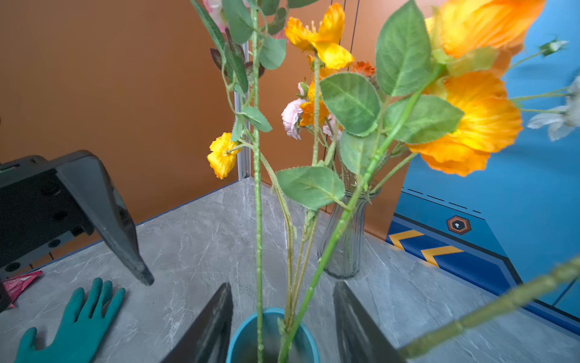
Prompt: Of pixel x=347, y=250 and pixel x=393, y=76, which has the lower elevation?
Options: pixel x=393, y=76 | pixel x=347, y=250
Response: pixel x=347, y=250

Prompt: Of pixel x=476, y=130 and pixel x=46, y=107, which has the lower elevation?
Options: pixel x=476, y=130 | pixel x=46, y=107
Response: pixel x=46, y=107

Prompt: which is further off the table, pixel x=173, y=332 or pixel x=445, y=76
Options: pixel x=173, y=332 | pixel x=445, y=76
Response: pixel x=445, y=76

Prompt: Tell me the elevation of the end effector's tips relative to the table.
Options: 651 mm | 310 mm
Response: 310 mm

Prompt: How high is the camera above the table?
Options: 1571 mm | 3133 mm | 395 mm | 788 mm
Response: 395 mm

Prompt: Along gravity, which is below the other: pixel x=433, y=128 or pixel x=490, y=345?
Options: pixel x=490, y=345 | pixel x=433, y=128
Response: pixel x=490, y=345

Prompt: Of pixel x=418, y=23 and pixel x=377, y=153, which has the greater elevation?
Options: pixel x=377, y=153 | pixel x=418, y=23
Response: pixel x=418, y=23

